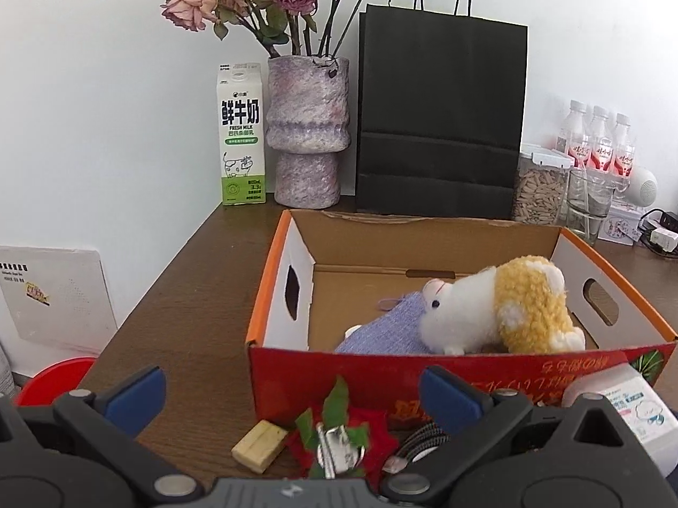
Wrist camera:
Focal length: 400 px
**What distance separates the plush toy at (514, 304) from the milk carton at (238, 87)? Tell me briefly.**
The distance is about 0.510 m.

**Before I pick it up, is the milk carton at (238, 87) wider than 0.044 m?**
Yes.

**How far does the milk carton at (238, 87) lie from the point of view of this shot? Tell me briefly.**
Approximately 0.574 m.

